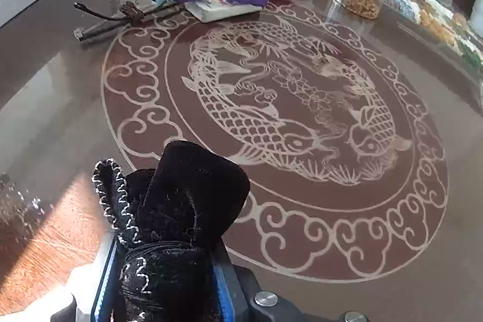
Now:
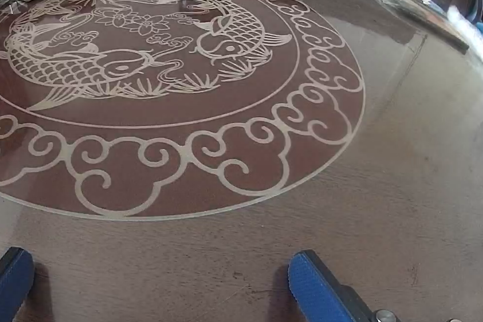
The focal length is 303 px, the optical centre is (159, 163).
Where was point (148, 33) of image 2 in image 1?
[316, 110]
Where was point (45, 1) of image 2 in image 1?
[220, 29]
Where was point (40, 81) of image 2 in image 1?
[231, 132]
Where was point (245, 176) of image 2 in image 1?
[361, 261]
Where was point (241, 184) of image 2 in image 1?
[357, 266]
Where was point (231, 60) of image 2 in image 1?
[370, 159]
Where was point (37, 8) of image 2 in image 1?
[214, 35]
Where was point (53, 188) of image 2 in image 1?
[245, 239]
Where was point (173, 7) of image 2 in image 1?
[333, 83]
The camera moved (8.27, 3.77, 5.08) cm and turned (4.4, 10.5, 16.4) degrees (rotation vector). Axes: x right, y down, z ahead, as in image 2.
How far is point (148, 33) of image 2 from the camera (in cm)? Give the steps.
In image 1: (316, 110)
Lens distortion: too large to triangulate
Depth ≈ 20.7 cm
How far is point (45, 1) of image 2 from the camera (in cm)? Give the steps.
In image 1: (220, 29)
Lens distortion: too large to triangulate
Depth ≈ 25.1 cm
